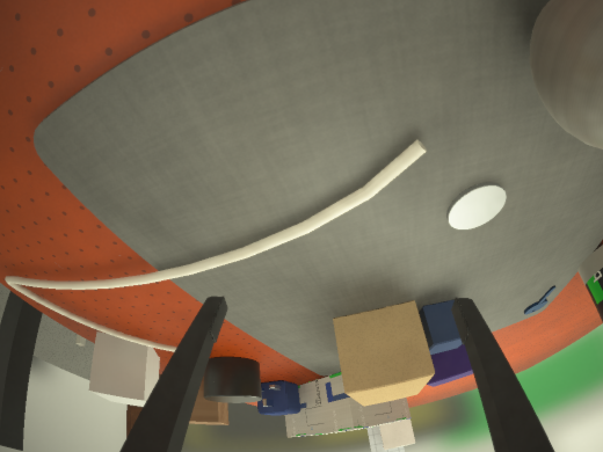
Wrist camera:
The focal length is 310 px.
- How far apart are the spot at (348, 205) and the spot at (137, 329) in real space, point to point? I need it in mm. Leave out the unit.
= 174
- How far away does the spot at (267, 304) sit from the point where this was shot? I need it in mm. Leave out the unit.
= 153
- Would you say the box near (383, 354) sits under 97 millimetres away from the camera?
= no
